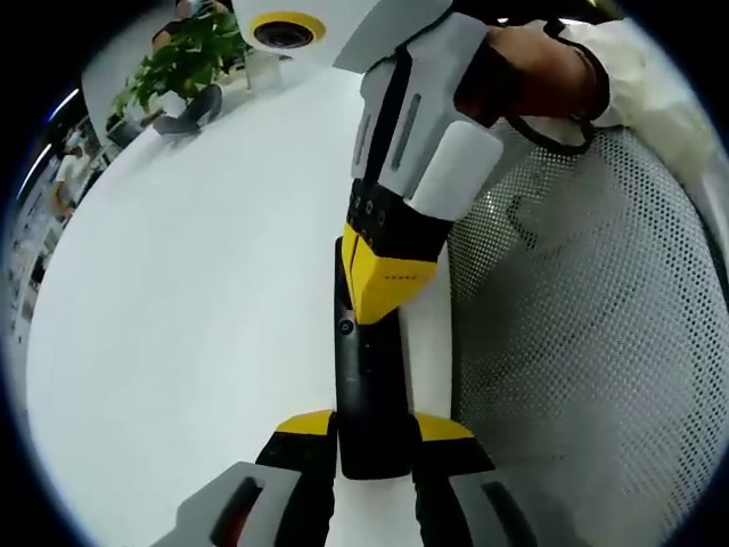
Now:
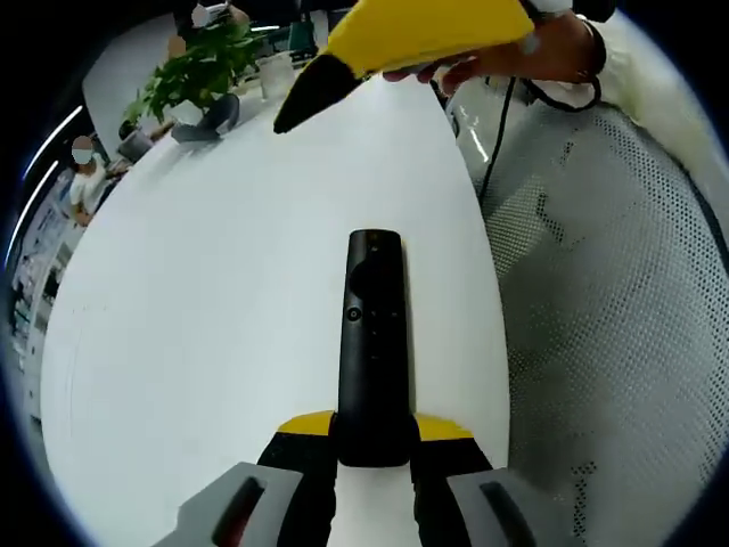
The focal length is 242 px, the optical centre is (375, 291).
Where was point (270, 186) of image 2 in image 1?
[236, 182]
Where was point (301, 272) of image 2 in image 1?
[251, 274]
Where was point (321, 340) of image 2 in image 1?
[263, 343]
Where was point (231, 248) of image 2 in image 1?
[193, 246]
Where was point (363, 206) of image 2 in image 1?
[320, 206]
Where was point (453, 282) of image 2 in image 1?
hidden
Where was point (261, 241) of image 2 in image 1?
[220, 239]
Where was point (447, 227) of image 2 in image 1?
hidden
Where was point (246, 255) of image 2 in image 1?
[205, 254]
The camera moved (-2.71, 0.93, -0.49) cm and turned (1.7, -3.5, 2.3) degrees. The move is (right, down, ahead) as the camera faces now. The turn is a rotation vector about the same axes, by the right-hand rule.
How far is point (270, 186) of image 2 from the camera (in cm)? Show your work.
In image 1: (236, 182)
Lens distortion: too large to triangulate
Depth by eye ≈ 23.0 cm
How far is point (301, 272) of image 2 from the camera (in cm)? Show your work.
In image 1: (251, 274)
Lens distortion: too large to triangulate
Depth by eye ≈ 17.3 cm
